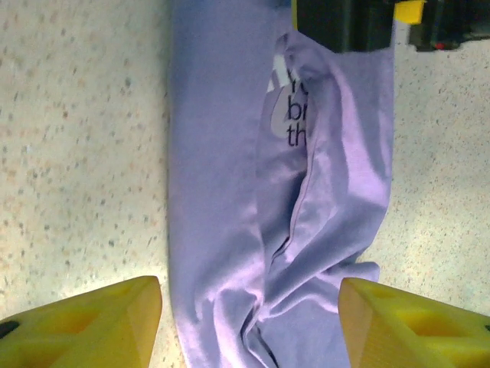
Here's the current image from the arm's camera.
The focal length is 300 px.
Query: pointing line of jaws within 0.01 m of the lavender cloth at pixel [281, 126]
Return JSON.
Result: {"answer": false}
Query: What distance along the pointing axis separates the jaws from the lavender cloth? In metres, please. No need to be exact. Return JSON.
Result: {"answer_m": 0.15}
